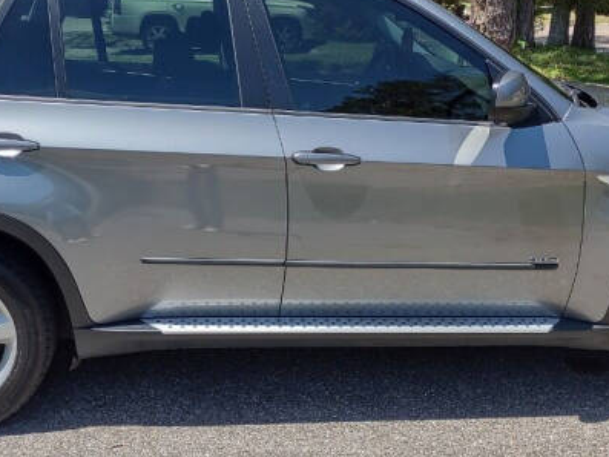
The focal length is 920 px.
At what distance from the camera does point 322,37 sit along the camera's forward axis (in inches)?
150

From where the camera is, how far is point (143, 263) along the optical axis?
11.7ft

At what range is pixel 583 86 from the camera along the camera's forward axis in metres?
4.47

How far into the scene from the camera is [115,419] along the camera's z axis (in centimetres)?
384

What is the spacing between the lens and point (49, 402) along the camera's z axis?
3957 millimetres

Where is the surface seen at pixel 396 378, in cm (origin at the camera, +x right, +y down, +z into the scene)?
(42, 68, 429)

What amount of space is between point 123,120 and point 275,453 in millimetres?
1404

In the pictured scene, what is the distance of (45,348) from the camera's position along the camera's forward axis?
3.64 metres

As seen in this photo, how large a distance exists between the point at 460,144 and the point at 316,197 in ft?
1.99

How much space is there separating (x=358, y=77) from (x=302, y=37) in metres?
0.28

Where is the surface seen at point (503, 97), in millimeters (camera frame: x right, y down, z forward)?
(758, -501, 3500)

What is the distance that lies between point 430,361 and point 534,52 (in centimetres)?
1350

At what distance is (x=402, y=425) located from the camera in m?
3.85

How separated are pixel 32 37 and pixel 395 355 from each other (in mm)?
2255

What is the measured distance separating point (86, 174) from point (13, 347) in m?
0.76

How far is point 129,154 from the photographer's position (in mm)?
3455

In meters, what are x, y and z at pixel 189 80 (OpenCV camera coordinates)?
(-0.46, -0.59, 3.61)

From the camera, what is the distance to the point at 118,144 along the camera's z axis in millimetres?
3451
